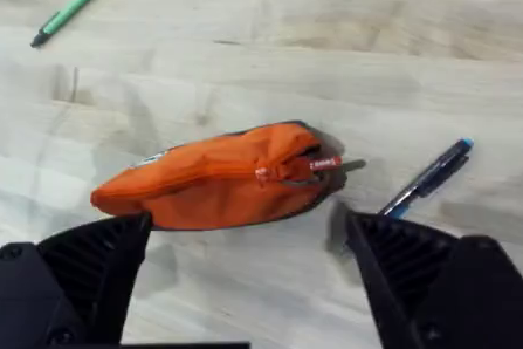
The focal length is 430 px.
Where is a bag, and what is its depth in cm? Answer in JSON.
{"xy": [238, 178], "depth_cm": 34.8}
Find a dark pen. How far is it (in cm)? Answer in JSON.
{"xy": [454, 158], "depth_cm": 33.8}
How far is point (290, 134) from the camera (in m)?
0.350
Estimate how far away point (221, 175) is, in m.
0.346
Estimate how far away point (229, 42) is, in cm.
44.5
